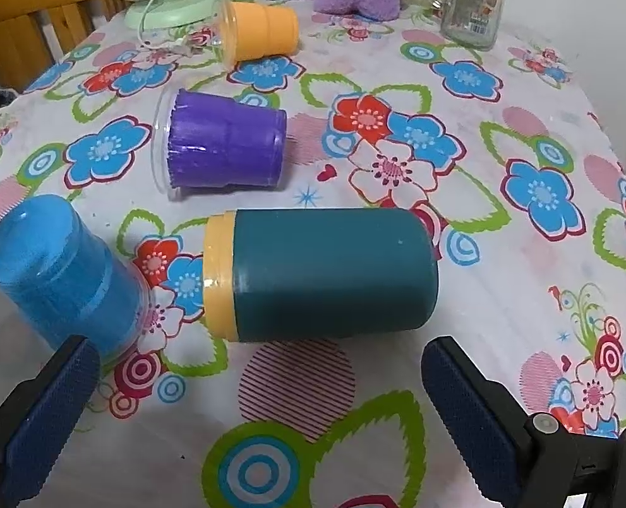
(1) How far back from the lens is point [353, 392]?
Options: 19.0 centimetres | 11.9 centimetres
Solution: 19.0 centimetres
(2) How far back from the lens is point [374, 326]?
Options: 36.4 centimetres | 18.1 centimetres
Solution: 18.1 centimetres
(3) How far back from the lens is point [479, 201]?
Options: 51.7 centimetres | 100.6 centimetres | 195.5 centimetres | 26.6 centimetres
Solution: 26.6 centimetres
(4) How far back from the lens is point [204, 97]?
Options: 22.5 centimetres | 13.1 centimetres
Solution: 22.5 centimetres
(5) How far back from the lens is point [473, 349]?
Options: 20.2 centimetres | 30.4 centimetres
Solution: 20.2 centimetres
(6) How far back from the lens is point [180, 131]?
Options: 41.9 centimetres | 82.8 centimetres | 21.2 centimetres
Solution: 21.2 centimetres
